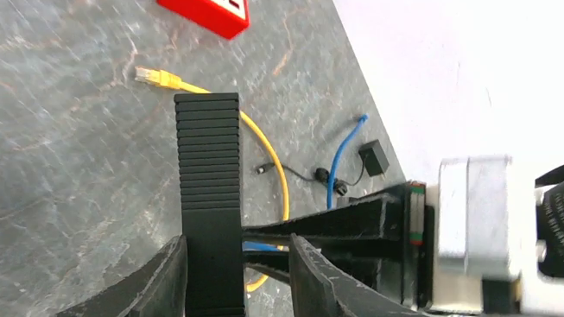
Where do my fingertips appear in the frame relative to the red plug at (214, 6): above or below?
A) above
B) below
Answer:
B) below
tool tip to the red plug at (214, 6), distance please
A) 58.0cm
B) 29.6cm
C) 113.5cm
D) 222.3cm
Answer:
B) 29.6cm
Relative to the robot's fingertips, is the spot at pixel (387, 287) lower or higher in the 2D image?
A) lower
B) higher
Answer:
A) lower
